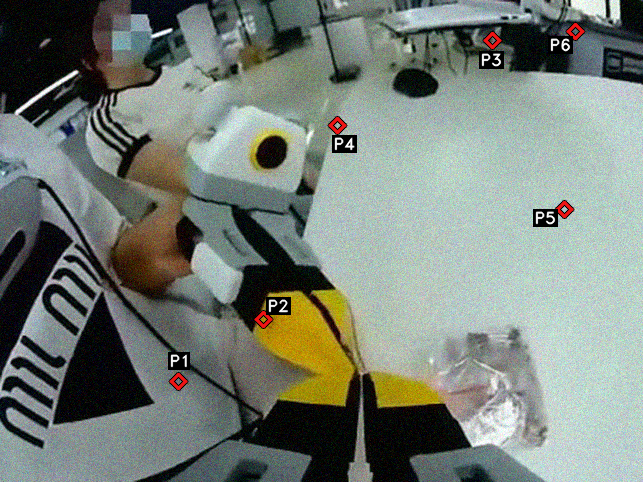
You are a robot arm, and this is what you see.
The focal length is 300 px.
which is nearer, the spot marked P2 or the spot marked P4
spot marked P2

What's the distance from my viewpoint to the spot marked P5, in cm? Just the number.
20.6

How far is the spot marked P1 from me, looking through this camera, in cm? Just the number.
25.4

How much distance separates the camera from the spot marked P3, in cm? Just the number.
164.3

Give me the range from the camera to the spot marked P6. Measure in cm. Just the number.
114.4

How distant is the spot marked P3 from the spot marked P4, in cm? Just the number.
218.2

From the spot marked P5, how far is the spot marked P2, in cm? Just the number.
26.0

